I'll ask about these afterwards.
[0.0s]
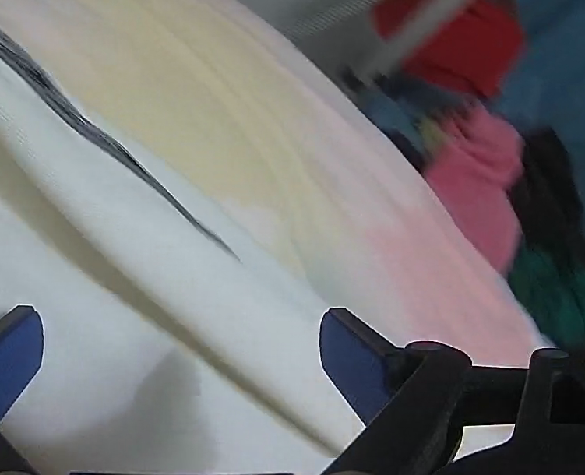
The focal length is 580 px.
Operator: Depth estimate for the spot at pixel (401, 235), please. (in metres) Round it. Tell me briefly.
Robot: The depth is 0.50 m.
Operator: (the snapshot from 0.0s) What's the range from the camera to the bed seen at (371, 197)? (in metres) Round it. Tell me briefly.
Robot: It's 0.49 m away.
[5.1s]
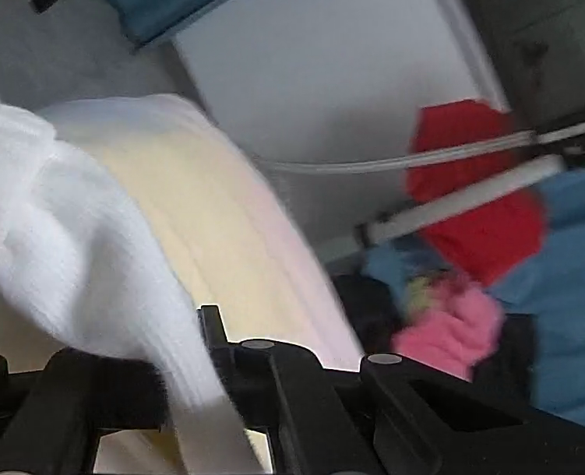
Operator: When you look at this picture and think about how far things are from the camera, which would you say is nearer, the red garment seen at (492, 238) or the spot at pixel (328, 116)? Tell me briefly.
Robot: The red garment seen at (492, 238).
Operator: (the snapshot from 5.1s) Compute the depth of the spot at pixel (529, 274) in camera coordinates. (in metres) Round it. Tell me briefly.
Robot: Maybe 1.58 m.
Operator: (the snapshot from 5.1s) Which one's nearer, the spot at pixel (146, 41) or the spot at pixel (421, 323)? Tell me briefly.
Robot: The spot at pixel (421, 323) is nearer.
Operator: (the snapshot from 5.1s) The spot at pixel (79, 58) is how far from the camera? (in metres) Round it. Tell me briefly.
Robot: About 1.38 m from the camera.
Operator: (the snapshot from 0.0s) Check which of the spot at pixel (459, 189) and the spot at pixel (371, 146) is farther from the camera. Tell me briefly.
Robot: The spot at pixel (459, 189) is farther.
